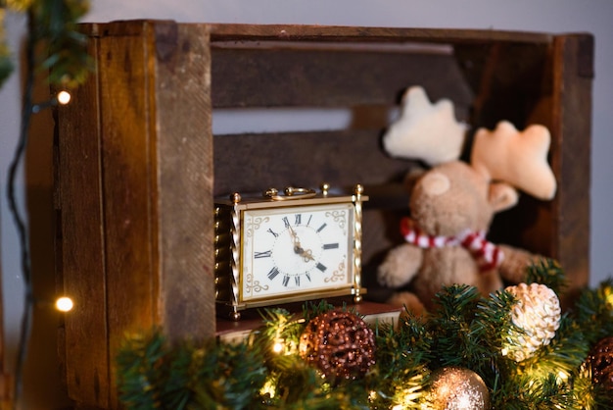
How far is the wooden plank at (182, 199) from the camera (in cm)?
147.8
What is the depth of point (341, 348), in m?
1.52
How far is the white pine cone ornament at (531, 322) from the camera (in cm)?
166.1
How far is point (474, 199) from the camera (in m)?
1.86
